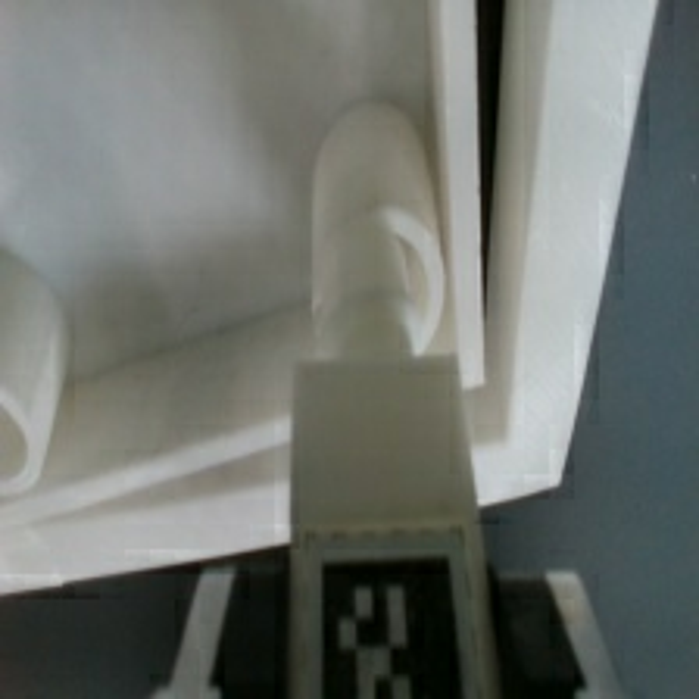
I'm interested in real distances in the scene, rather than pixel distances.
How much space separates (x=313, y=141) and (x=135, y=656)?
0.206 m

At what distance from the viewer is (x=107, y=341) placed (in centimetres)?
16.1

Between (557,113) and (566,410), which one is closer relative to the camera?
(557,113)

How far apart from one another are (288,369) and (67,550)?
8.7cm

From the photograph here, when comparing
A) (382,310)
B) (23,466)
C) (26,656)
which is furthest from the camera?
(26,656)

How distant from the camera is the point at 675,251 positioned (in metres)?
0.160

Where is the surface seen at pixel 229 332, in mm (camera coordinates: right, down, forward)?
(-41, -2, 161)

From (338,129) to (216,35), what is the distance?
32mm

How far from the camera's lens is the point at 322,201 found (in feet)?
0.412

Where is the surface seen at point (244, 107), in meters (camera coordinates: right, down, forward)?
(-0.029, -0.035, 0.129)

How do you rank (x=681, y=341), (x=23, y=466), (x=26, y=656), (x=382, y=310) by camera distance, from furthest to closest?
(x=26, y=656), (x=681, y=341), (x=23, y=466), (x=382, y=310)

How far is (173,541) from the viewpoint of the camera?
0.167 metres

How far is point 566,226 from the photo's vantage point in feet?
0.375

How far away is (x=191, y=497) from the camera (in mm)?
159

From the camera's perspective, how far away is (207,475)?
0.158 meters

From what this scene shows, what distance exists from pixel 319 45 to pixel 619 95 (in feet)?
0.222

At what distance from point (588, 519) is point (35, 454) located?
0.219m

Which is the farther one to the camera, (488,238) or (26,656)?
(26,656)

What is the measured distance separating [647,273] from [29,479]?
20.0cm

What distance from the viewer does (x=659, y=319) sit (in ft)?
0.569

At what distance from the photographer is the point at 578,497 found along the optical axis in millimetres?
219

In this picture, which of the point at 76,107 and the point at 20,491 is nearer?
the point at 76,107

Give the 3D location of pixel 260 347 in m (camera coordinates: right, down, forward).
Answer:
(-0.030, 0.001, 0.155)
